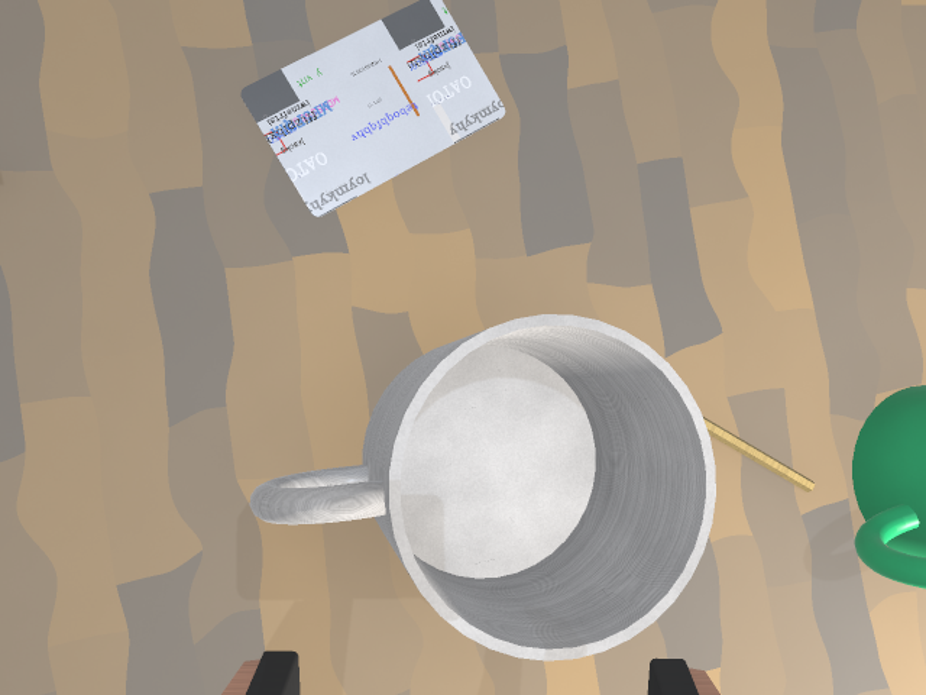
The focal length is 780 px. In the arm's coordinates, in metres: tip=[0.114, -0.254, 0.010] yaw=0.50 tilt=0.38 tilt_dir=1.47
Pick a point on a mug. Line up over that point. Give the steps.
Mug: at (530, 485)
Going straight down, the gripper lands at: (418, 589)
Gap right in the image: about 0.054 m
Gap up in the image: about 0.017 m
Image right, in the arm's axes = (cos(yaw), sin(yaw)) = (cos(0.50), sin(0.50)) = (0.878, 0.479)
Image up, in the arm's axes = (-sin(yaw), cos(yaw)) = (-0.479, 0.878)
Move = gap right * image right + gap up * image up = 0.054 * (0.878, 0.479) + 0.017 * (-0.479, 0.878) = (0.039, 0.041) m
Goal = tip + move = (0.114, -0.254) + (0.039, 0.041) = (0.153, -0.213) m
Length of the move = sqrt(0.039^2 + 0.041^2) = 0.057 m
Lined up to begin with (within 0.02 m)? 0.057 >= 0.02, so no
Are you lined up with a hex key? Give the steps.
Hex key: at (758, 456)
Going straight down, the gripper lands at: (418, 589)
Gap right in the image: about 0.149 m
Gap up in the image: about 0.028 m
Image right, in the arm's axes = (cos(yaw), sin(yaw)) = (cos(0.50), sin(0.50)) = (0.878, 0.479)
Image up, in the arm's axes = (-sin(yaw), cos(yaw)) = (-0.479, 0.878)
Move = gap right * image right + gap up * image up = 0.149 * (0.878, 0.479) + 0.028 * (-0.479, 0.878) = (0.117, 0.096) m
Goal = tip + move = (0.114, -0.254) + (0.117, 0.096) = (0.231, -0.158) m
Length of the move = sqrt(0.117^2 + 0.096^2) = 0.151 m
Lined up (within 0.02 m)? 0.151 >= 0.02, so no
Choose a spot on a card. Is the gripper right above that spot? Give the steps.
Card: at (374, 104)
Going straight down, the gripper lands at: (418, 589)
Gap right in the image: about -0.007 m
Gap up in the image: about 0.159 m
Image right, in the arm's axes = (cos(yaw), sin(yaw)) = (cos(0.50), sin(0.50)) = (0.878, 0.479)
Image up, in the arm's axes = (-sin(yaw), cos(yaw)) = (-0.479, 0.878)
Move = gap right * image right + gap up * image up = -0.007 * (0.878, 0.479) + 0.159 * (-0.479, 0.878) = (-0.082, 0.136) m
Goal = tip + move = (0.114, -0.254) + (-0.082, 0.136) = (0.032, -0.118) m
Length of the move = sqrt((-0.082)^2 + 0.136^2) = 0.159 m
Lined up (within 0.02 m)? 0.159 >= 0.02, so no
